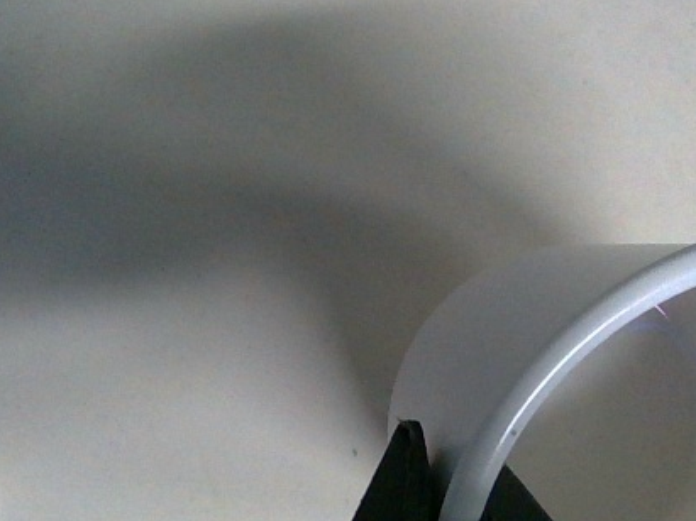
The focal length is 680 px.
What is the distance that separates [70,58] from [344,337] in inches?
3.92

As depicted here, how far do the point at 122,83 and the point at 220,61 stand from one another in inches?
1.01

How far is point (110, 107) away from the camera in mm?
176

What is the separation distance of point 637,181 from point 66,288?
0.154 metres

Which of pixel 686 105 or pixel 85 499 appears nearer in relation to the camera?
pixel 85 499

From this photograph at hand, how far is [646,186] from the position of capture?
18.6 centimetres

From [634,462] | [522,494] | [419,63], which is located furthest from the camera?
[419,63]

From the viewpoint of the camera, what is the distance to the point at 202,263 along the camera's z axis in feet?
0.572

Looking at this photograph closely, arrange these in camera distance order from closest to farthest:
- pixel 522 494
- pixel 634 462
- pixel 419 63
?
1. pixel 522 494
2. pixel 634 462
3. pixel 419 63

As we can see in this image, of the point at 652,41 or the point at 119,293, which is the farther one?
the point at 652,41

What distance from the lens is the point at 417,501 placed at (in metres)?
0.078

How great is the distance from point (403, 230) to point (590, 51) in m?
0.074

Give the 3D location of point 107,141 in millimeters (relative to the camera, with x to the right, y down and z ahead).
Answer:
(-61, -30, 176)

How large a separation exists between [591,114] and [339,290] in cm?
8.6

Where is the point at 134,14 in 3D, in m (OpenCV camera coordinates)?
(-0.055, -0.063, 0.180)

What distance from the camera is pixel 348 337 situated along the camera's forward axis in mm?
175

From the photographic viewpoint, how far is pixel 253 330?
17.3cm

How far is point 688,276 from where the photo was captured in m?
0.072

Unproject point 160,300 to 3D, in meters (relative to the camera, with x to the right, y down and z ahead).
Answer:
(-0.047, 0.010, 0.172)

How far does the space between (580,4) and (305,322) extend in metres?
0.117

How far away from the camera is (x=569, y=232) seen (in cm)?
18.3

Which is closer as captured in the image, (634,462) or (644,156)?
(634,462)

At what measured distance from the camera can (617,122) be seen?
0.617 feet
